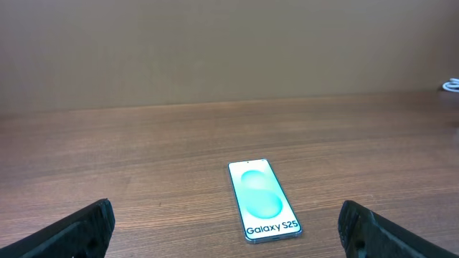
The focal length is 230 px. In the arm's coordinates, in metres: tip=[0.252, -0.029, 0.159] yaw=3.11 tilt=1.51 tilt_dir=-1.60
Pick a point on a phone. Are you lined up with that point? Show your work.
Phone: pixel (270, 221)
Going straight down, the gripper lands: below the image
Gap right in the image ≈ 0.051 m
Gap up in the image ≈ 0.131 m
Image right, in the arm's axes = (cos(yaw), sin(yaw)) = (cos(3.11), sin(3.11)) = (-1.000, 0.032)
Image up, in the arm's axes = (-sin(yaw), cos(yaw)) = (-0.032, -1.000)
Move = gap right × image right + gap up × image up = 0.051 × (-1.000, 0.032) + 0.131 × (-0.032, -1.000) = (-0.055, -0.129) m
Target = tip + move = (0.252, -0.029) + (-0.055, -0.129) = (0.197, -0.158) m
Length of the move = √((-0.055)² + (-0.129)²) = 0.140 m
Lined up (within 0.02 m)? 0.140 ≥ 0.02, so no
